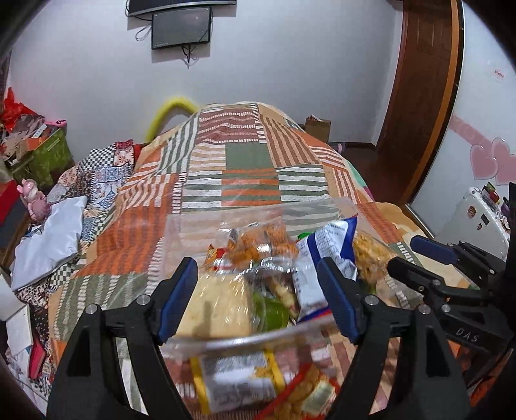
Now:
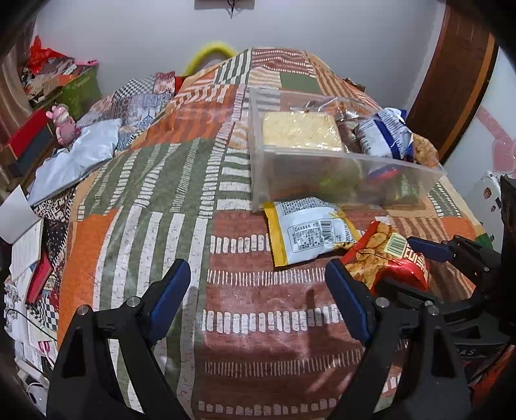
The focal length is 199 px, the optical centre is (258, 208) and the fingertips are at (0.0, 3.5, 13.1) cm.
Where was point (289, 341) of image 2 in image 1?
out of view
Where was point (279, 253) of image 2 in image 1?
[204, 404]
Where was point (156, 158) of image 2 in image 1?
[101, 292]
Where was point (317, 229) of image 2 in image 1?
[234, 391]
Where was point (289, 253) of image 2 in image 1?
[212, 406]
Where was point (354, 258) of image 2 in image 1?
[270, 412]
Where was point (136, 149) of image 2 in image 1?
[86, 275]
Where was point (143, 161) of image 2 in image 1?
[92, 294]
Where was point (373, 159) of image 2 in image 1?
[290, 332]
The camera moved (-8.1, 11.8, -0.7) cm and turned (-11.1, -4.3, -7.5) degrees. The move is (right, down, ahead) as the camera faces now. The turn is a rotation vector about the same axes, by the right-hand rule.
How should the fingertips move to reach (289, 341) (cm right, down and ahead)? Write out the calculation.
Match in image 1: out of view, so can't triangulate
Depth ≈ 12.2 cm
Right of the camera ≈ 2.3 cm
Down from the camera ≈ 9.9 cm
Offset = (right, down, depth) - fingertips = (2.3, 9.9, 12.2) - (0.0, 3.5, 13.1) = (2.3, 6.4, -0.9) cm
Between the fingers? no
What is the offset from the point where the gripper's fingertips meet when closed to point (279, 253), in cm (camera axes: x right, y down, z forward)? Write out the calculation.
Match in image 1: (204, 404)
Lens distortion: too large to triangulate
Depth ≈ 15.7 cm
Right of the camera = (x - centre x) * depth / focal length = (279 - 258) * 15.7 / 199 = 1.7 cm
Down from the camera = (y - centre y) * depth / focal length = (253 - 208) * 15.7 / 199 = 3.6 cm
Offset = (right, down, depth) - fingertips = (1.7, 3.6, 15.7) - (0.0, 3.5, 13.1) = (1.7, 0.1, 2.6) cm
Between the fingers? no
